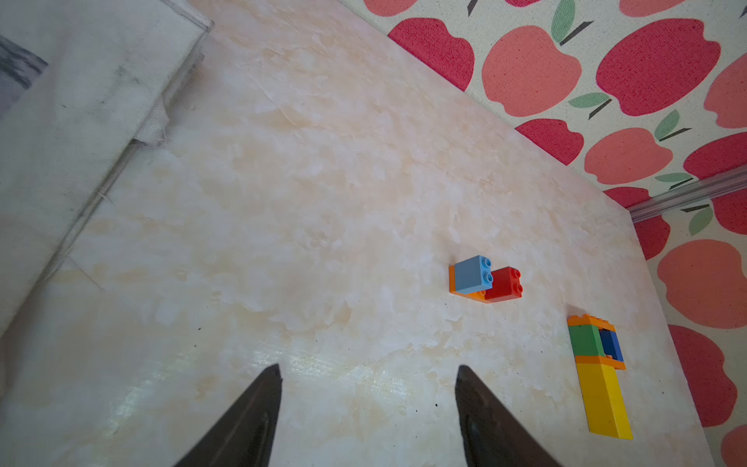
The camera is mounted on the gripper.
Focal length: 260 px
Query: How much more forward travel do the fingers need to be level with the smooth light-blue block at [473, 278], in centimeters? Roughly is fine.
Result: 17
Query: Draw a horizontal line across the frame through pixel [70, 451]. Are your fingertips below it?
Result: no
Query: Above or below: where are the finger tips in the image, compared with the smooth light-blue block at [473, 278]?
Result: below
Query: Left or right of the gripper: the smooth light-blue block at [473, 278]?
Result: right
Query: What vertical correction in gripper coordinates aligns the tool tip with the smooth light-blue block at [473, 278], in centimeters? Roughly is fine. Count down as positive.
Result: 8
